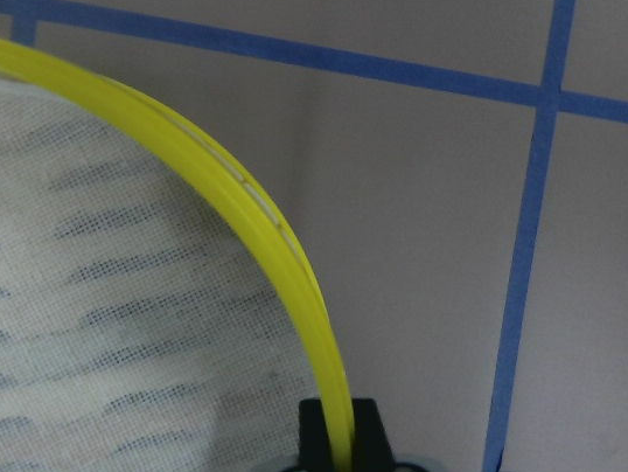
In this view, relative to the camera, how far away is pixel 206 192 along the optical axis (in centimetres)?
12.4

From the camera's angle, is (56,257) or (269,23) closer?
(56,257)

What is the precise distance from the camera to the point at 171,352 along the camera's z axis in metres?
0.189

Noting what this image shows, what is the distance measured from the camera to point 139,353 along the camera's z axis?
0.190 metres

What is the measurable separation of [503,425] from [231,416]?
0.474ft

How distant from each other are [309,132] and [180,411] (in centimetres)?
12.8

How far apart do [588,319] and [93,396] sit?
0.223 meters

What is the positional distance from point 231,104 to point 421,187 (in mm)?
94

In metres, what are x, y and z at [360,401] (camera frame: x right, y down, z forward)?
(0.013, 0.048, 0.157)

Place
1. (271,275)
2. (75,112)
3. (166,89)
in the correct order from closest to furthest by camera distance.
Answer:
(271,275) → (75,112) → (166,89)

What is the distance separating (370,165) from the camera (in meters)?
0.245

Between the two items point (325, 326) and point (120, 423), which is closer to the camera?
point (325, 326)

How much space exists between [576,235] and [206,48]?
0.191 meters

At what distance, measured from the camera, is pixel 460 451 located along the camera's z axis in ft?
0.857

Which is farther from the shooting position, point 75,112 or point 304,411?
point 75,112

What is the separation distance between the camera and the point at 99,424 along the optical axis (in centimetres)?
19.1

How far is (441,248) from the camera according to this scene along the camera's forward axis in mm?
252

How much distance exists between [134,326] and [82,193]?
1.94 inches

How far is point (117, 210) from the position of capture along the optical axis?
183mm

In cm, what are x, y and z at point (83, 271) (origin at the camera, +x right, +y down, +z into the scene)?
(-8.0, 1.2, 18.5)

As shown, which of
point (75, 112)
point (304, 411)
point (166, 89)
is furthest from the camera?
point (166, 89)

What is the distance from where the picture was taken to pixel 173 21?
0.754 ft

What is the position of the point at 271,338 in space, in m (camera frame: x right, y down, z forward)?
(-0.014, 0.034, 0.181)
